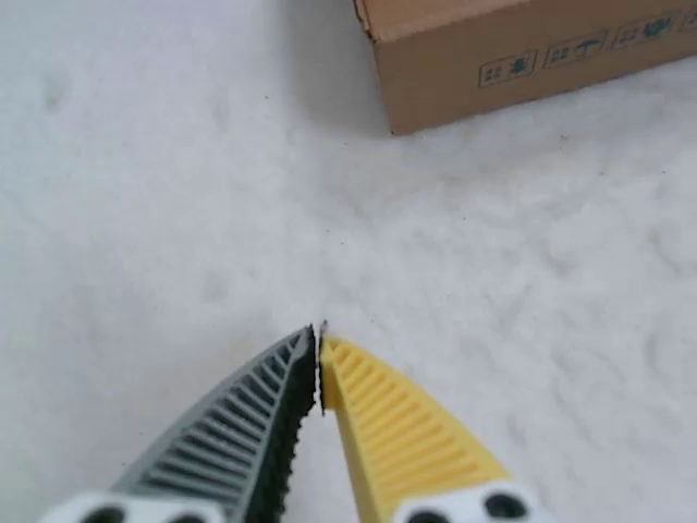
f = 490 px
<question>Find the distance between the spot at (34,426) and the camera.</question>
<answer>18.2 cm.</answer>
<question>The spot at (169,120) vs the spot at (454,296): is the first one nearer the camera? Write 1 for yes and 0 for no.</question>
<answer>0</answer>
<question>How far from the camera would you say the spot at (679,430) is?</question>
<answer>13.9 cm.</answer>
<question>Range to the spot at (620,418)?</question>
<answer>14.3 cm.</answer>
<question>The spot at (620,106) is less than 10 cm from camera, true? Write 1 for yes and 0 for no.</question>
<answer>0</answer>
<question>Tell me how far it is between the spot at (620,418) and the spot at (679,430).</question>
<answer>1.5 cm.</answer>
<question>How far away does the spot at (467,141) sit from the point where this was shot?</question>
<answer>18.6 cm.</answer>
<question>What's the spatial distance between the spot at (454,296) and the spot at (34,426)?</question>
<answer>16.1 cm.</answer>
